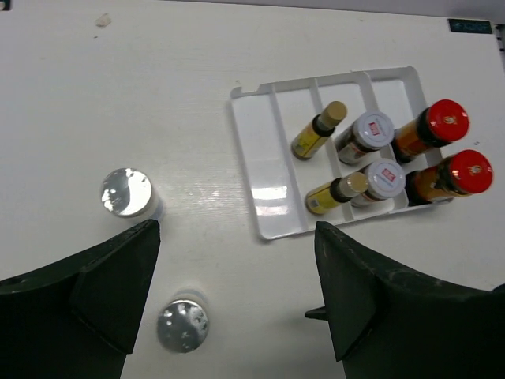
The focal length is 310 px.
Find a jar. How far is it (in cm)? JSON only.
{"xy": [443, 124], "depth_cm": 45.2}
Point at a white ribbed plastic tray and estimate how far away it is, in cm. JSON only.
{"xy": [272, 114], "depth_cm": 56.3}
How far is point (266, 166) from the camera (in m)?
0.542
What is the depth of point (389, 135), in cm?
47.8
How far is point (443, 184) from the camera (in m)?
0.462
